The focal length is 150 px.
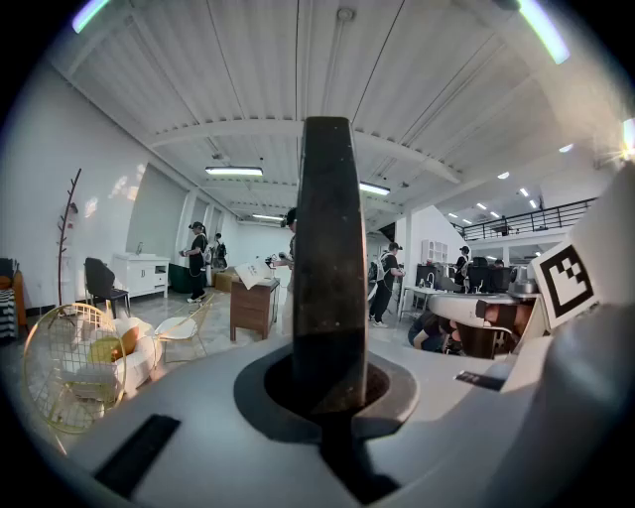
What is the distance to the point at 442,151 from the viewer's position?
1.613m

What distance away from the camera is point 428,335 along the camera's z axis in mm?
1362

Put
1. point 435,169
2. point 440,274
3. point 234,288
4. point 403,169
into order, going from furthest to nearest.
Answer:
1. point 440,274
2. point 403,169
3. point 435,169
4. point 234,288

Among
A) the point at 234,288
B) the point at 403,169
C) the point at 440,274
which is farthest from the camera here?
the point at 440,274

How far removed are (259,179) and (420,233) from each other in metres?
4.430

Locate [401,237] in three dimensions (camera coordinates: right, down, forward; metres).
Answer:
(2.522, -0.631, 4.271)

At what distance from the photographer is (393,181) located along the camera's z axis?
2789mm

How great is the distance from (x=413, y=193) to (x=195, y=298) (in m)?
5.398

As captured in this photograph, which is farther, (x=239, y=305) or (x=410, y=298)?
(x=410, y=298)

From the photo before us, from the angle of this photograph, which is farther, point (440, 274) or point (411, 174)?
point (440, 274)

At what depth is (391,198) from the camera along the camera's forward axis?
11.830ft

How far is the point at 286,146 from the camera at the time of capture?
220.6cm

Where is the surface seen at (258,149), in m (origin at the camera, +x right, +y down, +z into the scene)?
(-1.094, -1.979, 2.288)

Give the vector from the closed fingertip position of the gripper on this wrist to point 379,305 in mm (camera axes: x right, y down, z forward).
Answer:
(1162, 854, 2627)

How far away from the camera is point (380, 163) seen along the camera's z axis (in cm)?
232.3

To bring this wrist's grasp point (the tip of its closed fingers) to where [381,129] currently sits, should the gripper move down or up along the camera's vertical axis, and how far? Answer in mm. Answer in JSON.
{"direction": "up", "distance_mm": 1803}

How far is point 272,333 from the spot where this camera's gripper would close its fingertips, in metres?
2.195

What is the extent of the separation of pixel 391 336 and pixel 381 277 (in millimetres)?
1087

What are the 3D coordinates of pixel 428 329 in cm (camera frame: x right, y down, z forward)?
(120.9, 79.5, 136.8)

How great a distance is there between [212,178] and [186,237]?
181.7 centimetres

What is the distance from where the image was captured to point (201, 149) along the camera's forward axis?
2159 millimetres

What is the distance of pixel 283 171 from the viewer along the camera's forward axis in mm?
3006

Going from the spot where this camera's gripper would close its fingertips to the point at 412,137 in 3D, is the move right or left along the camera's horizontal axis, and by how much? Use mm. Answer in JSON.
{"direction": "right", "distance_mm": 1297}

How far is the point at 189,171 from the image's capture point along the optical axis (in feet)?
9.274

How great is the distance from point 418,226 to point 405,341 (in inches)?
117.59

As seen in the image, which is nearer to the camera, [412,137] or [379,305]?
[412,137]

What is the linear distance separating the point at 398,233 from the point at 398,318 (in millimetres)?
2556
